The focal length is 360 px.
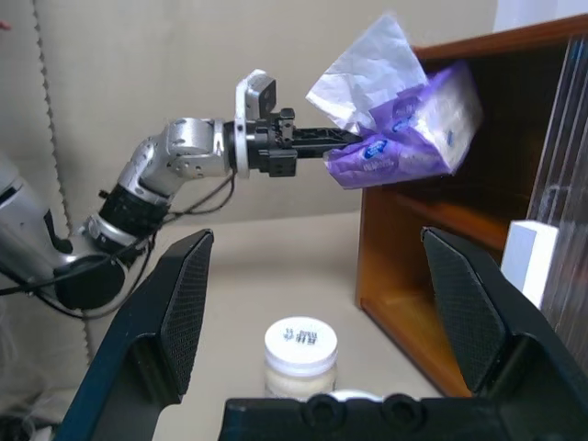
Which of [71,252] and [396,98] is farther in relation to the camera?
[71,252]

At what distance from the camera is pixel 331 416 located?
60 mm

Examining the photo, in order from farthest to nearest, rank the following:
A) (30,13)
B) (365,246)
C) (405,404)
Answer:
(30,13)
(365,246)
(405,404)

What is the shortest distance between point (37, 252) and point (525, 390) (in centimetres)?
40.0

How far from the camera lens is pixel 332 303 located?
1.524ft

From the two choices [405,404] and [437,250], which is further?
[437,250]

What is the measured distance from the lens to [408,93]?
0.28m

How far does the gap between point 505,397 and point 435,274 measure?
3.7cm

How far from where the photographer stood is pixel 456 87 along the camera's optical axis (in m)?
0.28

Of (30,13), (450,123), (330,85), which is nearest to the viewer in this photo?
(450,123)

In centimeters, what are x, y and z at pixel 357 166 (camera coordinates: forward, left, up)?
(32.5, -6.2, 4.6)

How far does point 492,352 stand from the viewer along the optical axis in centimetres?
7.0

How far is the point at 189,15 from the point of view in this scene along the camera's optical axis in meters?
0.90

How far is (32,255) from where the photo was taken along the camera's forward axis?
34.1 cm

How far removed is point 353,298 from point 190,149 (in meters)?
0.28

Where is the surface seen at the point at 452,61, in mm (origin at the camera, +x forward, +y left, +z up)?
(292, -135, 129)

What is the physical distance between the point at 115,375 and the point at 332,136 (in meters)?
0.32

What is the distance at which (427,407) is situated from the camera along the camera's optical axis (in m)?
0.06

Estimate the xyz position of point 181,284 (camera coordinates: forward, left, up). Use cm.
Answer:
(8.0, 2.4, -1.5)

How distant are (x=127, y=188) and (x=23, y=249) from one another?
0.11 metres

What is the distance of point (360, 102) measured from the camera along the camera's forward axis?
0.33m

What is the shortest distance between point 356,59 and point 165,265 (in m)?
0.29

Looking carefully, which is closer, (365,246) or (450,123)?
(450,123)
